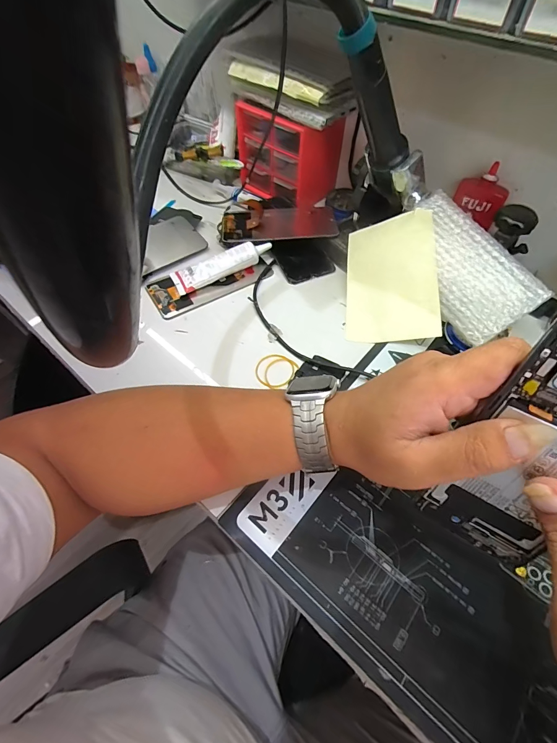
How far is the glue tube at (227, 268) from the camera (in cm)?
45.0
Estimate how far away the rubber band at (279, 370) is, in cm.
38.4
